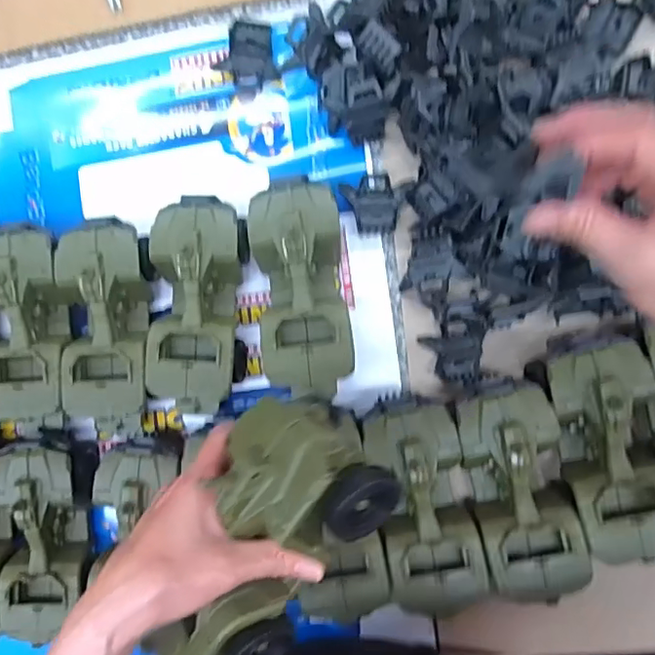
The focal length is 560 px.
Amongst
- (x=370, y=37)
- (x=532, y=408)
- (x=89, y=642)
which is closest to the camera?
(x=89, y=642)

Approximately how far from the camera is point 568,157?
0.895 ft

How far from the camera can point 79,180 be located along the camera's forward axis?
0.58 metres

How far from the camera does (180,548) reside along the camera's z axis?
27.3cm

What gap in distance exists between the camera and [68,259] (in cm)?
50.2

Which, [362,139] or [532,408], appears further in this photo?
[362,139]

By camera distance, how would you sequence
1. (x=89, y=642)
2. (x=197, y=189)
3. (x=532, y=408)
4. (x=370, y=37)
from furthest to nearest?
(x=197, y=189), (x=370, y=37), (x=532, y=408), (x=89, y=642)

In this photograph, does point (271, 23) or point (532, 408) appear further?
point (271, 23)

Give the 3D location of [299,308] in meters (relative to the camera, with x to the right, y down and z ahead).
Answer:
(-0.025, -0.014, 0.487)

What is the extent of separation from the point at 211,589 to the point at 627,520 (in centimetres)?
34.8

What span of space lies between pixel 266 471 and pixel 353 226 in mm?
324

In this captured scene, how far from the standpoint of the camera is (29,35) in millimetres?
598

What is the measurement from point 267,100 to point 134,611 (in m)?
0.48

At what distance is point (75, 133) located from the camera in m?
0.58

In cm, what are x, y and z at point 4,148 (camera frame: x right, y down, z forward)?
(-33.6, -18.3, 58.5)

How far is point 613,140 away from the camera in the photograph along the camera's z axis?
26.9cm

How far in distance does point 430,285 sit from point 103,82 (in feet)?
1.27

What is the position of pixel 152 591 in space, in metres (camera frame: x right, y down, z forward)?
(-0.087, 0.131, 0.258)

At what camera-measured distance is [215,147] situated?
578 millimetres

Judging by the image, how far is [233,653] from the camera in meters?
0.29

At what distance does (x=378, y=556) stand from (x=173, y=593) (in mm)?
241

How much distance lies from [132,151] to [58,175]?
79mm

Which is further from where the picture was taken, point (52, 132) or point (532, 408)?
point (52, 132)
